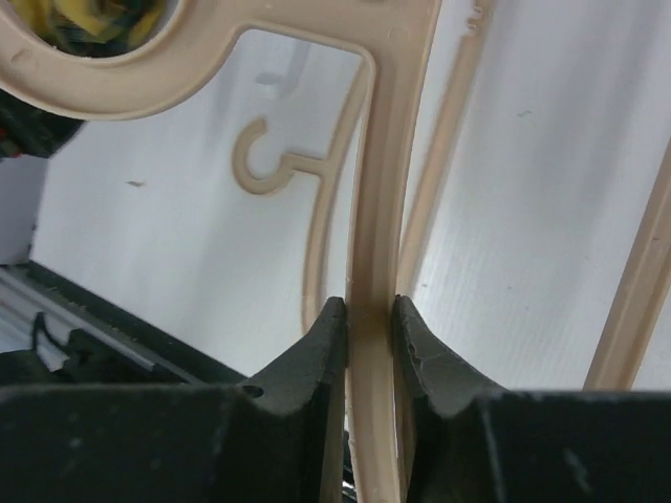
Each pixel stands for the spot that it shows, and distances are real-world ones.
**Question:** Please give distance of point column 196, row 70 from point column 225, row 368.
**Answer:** Measured in 3D, the distance from point column 196, row 70 to point column 225, row 368 is 0.406 m.

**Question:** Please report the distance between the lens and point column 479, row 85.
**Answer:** From the lens, point column 479, row 85 is about 0.357 m away.

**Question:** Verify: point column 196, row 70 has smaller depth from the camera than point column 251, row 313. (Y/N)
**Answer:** Y

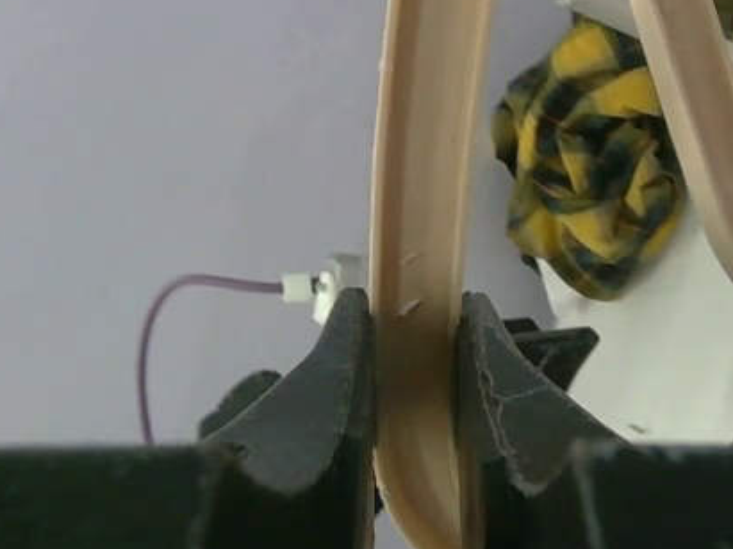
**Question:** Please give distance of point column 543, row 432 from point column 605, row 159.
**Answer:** Measured in 3D, the distance from point column 543, row 432 to point column 605, row 159 is 0.640 m.

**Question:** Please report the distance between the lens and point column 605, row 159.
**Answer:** From the lens, point column 605, row 159 is about 0.677 m away.

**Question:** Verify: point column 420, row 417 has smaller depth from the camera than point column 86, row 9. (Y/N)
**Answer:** Y

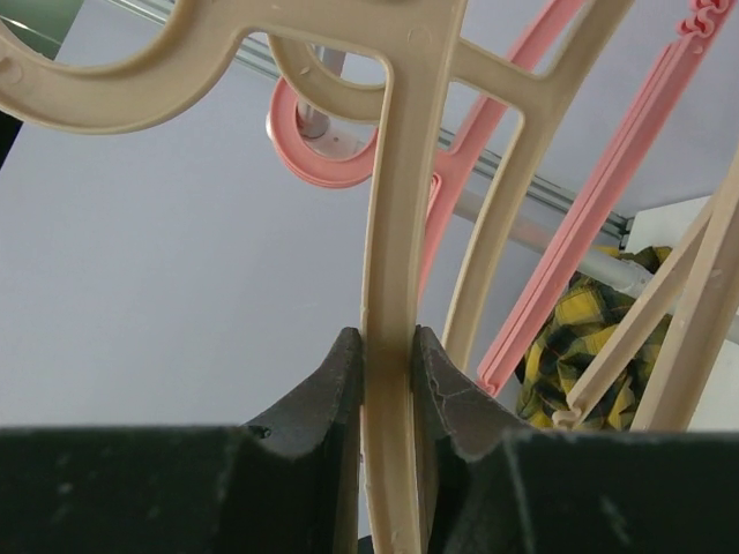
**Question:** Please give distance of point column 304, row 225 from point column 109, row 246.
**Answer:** Measured in 3D, the distance from point column 304, row 225 to point column 109, row 246 is 0.282 m.

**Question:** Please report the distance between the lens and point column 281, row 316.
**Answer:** From the lens, point column 281, row 316 is about 0.781 m away.

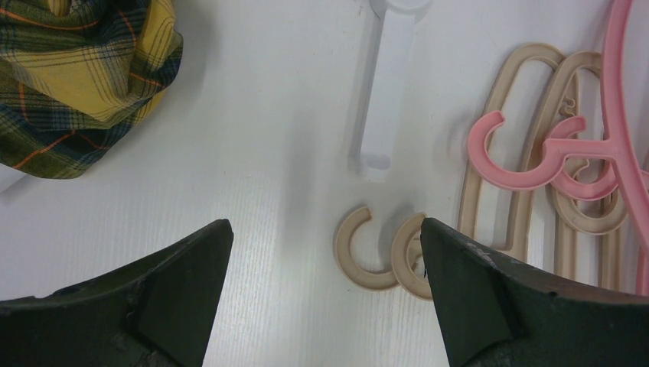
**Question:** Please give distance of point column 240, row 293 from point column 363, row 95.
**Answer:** Measured in 3D, the distance from point column 240, row 293 to point column 363, row 95 is 0.215 m.

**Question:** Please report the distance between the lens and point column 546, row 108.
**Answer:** From the lens, point column 546, row 108 is about 0.318 m away.

